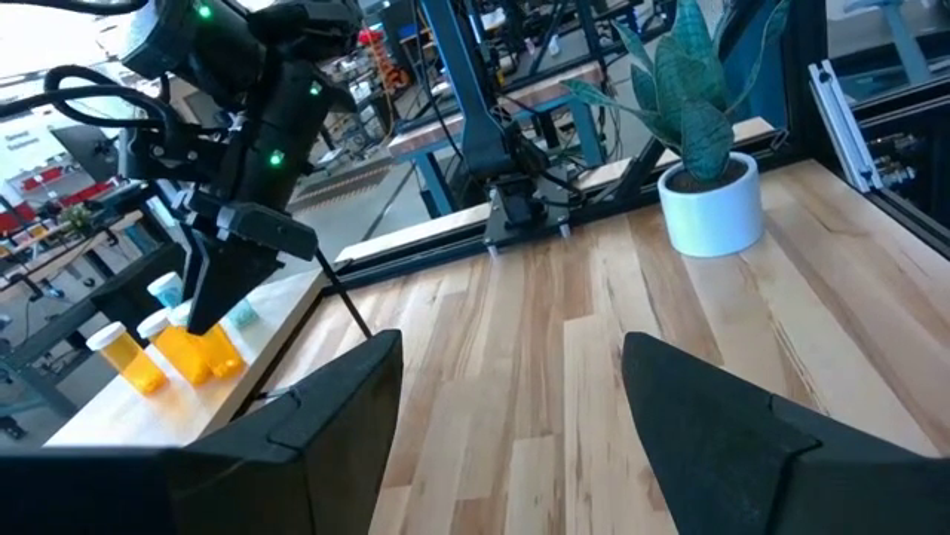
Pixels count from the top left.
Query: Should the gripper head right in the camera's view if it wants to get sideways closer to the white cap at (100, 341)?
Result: no
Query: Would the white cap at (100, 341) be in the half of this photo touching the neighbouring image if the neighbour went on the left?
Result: yes
